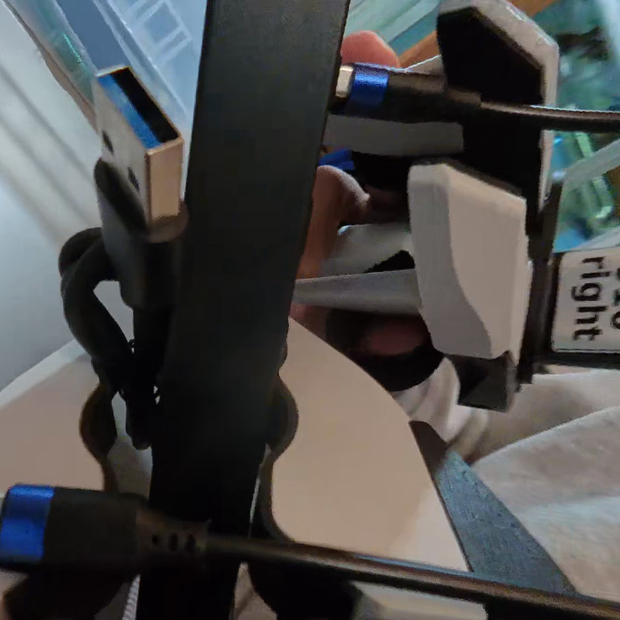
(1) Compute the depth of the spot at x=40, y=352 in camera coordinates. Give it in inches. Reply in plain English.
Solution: The spot at x=40, y=352 appears at a camera distance of 6.8 inches.
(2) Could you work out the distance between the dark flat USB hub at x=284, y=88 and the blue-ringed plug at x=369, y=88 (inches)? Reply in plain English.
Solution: The distance separating the dark flat USB hub at x=284, y=88 and the blue-ringed plug at x=369, y=88 is roughly 0.9 inches.
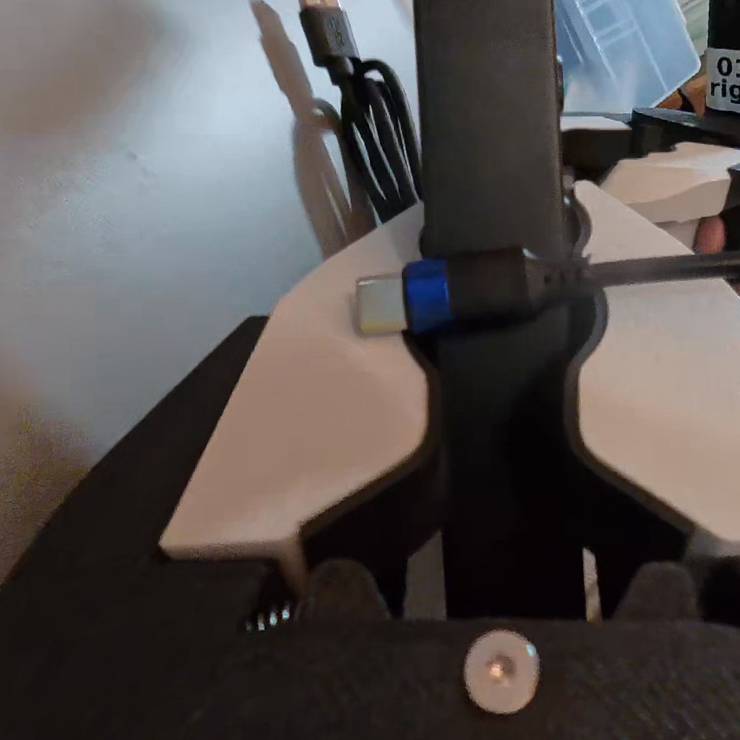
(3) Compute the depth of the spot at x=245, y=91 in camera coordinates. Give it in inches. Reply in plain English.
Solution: The spot at x=245, y=91 appears at a camera distance of 6.5 inches.
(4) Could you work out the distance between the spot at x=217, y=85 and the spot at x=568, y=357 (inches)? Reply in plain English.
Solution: The distance separating the spot at x=217, y=85 and the spot at x=568, y=357 is roughly 4.7 inches.
